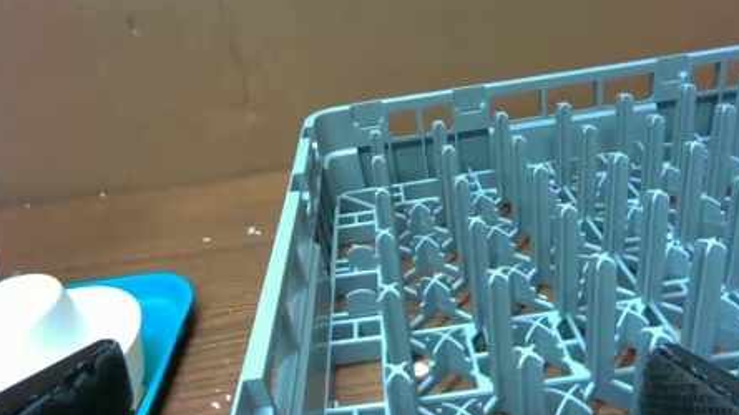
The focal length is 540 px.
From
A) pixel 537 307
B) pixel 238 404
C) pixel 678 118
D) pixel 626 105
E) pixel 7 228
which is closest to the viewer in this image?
pixel 238 404

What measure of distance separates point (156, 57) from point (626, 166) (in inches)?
19.28

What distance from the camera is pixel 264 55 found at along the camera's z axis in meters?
0.586

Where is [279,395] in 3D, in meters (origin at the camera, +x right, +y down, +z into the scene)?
(-0.038, 0.081, 0.238)

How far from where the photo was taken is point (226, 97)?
2.004 feet

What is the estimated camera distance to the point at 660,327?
1.051 feet

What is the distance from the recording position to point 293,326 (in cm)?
27.3

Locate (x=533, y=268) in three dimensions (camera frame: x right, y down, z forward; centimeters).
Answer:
(11.9, 4.3, 38.9)

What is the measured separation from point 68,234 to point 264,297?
433mm

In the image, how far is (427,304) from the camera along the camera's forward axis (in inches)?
14.28

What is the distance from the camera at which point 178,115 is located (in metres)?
0.623

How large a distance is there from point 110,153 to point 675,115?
0.622 meters

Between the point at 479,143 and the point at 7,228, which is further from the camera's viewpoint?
the point at 7,228

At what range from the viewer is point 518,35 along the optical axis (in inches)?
22.48

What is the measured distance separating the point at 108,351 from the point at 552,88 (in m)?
0.461

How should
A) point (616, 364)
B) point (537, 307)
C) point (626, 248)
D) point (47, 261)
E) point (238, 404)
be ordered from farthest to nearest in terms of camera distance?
point (47, 261) → point (626, 248) → point (537, 307) → point (616, 364) → point (238, 404)

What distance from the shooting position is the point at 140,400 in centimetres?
35.2

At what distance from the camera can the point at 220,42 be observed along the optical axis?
579 mm

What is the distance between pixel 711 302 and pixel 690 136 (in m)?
0.283

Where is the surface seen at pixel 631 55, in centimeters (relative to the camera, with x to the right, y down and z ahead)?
(29.2, -16.9, 58.0)

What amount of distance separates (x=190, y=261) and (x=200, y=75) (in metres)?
0.221

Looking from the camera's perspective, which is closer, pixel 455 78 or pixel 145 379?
pixel 145 379

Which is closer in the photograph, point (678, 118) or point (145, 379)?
point (145, 379)
